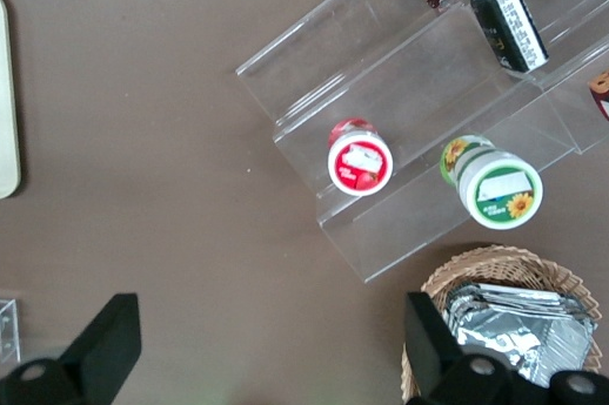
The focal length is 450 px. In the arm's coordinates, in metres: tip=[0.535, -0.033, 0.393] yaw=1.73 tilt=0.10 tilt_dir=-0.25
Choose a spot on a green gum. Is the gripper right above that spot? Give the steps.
Green gum: pixel (497, 188)
Going straight down, the gripper lands at: (307, 120)
Error right in the image ≈ 0.141 m
Error up in the image ≈ -0.020 m
Image right, in the arm's axes = (cos(yaw), sin(yaw)) = (cos(1.73), sin(1.73)) = (-0.159, 0.987)
Image up, in the arm's axes = (-sin(yaw), cos(yaw)) = (-0.987, -0.159)
Move = error right · image right + error up · image up = 0.141 · (-0.159, 0.987) + (-0.020) · (-0.987, -0.159) = (-0.003, 0.142) m
Goal = tip + move = (0.535, -0.033) + (-0.003, 0.142) = (0.532, 0.109) m
Distance to move = √((-0.003)² + 0.142²) = 0.142 m
Lined up (within 0.02 m)? 0.142 ≥ 0.02, so no
